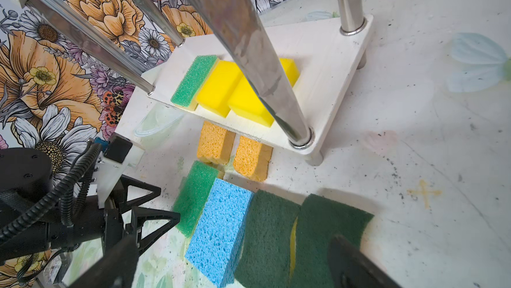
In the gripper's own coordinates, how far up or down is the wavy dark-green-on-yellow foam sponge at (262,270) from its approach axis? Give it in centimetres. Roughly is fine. You'd move 15cm down.
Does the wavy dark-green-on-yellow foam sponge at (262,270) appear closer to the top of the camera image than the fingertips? No.
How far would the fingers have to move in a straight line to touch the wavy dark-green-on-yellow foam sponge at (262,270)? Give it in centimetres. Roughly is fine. I'd put it at 18cm.
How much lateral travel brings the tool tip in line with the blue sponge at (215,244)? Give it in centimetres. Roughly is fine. 2cm to the left, roughly.
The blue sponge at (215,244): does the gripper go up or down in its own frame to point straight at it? Move the gripper down.
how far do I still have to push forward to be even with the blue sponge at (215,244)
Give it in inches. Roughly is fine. 5in forward.
